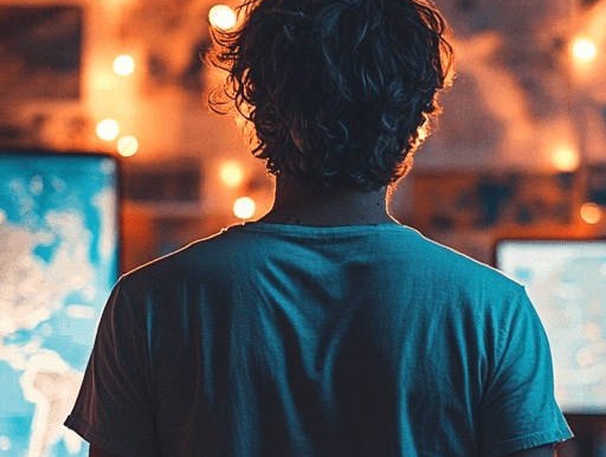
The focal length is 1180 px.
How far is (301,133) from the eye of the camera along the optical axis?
1.09m

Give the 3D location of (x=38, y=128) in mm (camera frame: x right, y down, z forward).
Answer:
(-577, -216, 2617)

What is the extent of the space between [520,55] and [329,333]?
5.64ft

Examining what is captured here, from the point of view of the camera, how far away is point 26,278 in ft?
7.59

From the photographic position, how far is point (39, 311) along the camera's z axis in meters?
2.31

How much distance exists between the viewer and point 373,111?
1.09 m

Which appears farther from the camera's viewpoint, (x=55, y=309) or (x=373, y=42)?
(x=55, y=309)

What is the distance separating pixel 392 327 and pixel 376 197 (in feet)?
0.48

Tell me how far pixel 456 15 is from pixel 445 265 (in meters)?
1.66

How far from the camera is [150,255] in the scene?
8.61 ft

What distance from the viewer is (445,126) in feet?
8.63

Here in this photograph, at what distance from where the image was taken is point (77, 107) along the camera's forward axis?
2.62 meters

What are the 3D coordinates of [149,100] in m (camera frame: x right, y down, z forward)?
(-0.34, -0.28, 2.63)

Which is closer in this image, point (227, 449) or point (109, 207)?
point (227, 449)

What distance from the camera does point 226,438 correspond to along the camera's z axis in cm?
104

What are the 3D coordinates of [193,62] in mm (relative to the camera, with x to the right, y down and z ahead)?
(-239, -362, 2629)

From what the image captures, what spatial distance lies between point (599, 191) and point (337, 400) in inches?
68.2

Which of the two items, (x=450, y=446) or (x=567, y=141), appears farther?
(x=567, y=141)

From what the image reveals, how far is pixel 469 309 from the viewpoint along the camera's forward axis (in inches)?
41.9

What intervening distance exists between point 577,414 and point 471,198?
54 cm

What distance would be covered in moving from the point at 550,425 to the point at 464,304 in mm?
146
